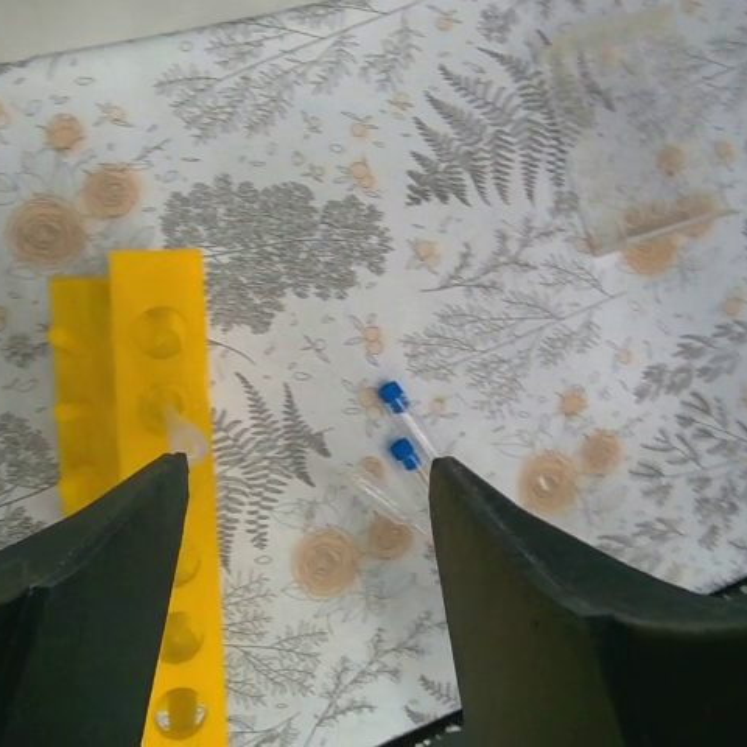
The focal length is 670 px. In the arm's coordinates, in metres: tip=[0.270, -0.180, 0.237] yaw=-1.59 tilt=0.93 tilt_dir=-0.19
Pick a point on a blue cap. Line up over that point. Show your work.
Blue cap: pixel (391, 392)
Spot straight below the gripper: (223, 430)
Gap right in the picture ≈ 0.095 m
Gap up in the picture ≈ 0.022 m
Picture right, in the arm's axes = (cos(yaw), sin(yaw)) = (cos(-1.59), sin(-1.59)) = (-0.019, -1.000)
Picture up, in the arm's axes = (-sin(yaw), cos(yaw)) = (1.000, -0.019)
Move = gap right × picture right + gap up × picture up = 0.095 × (-0.019, -1.000) + 0.022 × (1.000, -0.019) = (0.020, -0.095) m
Goal = tip + move = (0.270, -0.180) + (0.020, -0.095) = (0.290, -0.275) m
Length of the move = √(0.020² + (-0.095)²) = 0.097 m
Already lined up (within 0.02 m)? 0.097 ≥ 0.02, so no
